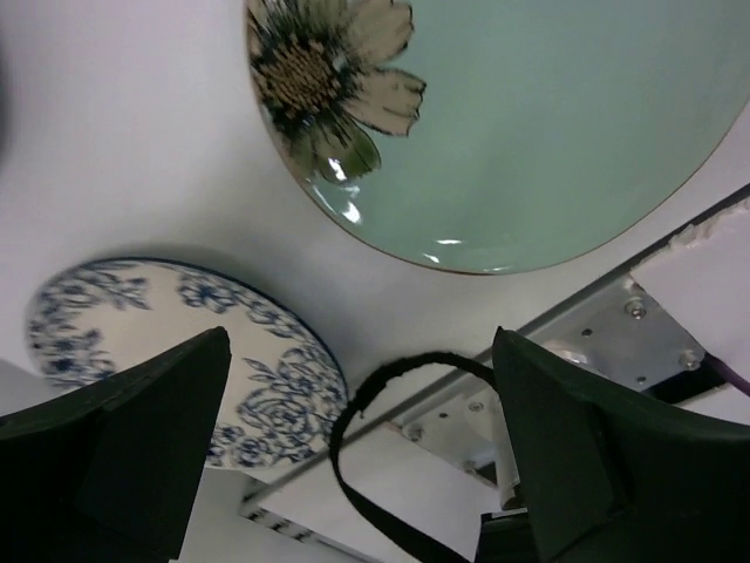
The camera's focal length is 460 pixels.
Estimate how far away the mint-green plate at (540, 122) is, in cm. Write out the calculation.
Physical size ≈ 19.9 cm
Edges: (275, 136), (722, 136)
Size in pixels = 722 − 275 = 447 px
Distance from the camera = focal length × physical size / size in pixels = 460 × 19.9 / 447 = 20.5 cm
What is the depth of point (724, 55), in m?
0.185
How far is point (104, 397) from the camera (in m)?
0.090
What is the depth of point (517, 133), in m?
0.211
